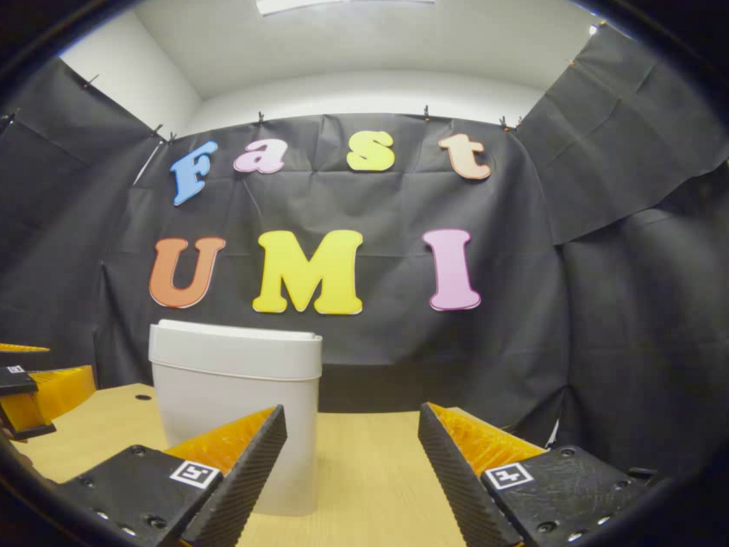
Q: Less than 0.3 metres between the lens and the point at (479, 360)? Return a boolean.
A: false
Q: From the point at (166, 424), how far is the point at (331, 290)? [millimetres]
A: 692
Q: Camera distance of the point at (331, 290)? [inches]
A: 34.4
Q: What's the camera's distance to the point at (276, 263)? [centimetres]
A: 89.9
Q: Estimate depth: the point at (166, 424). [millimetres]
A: 205
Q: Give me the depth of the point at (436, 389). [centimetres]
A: 79.0
